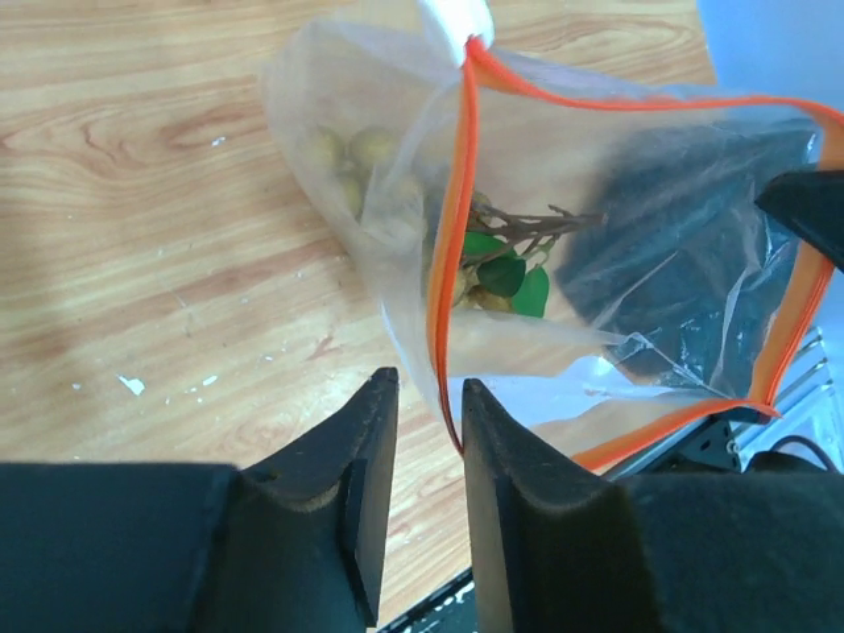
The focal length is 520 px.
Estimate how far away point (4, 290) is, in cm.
27.6
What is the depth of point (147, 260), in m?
0.307
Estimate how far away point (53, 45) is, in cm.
28.9
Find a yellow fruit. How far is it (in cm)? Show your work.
Position in the image: (323, 148)
Opposite edges: (322, 127), (322, 170)
Apparent size = 170 - 127 = 43 px
True size ~ 3.0 cm
Depth = focal length * true size / apparent size = 520 * 3.0 / 43 = 36.3 cm
